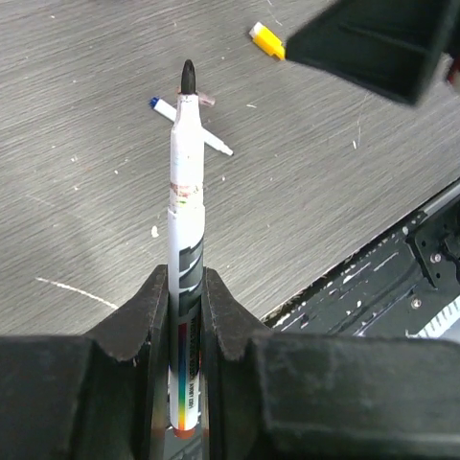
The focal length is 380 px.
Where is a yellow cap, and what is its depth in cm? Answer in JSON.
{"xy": [263, 37], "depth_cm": 34.8}
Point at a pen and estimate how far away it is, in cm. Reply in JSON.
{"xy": [186, 208], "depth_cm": 9.5}
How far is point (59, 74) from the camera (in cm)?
29.2
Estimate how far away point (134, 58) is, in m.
0.31
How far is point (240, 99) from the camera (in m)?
0.35
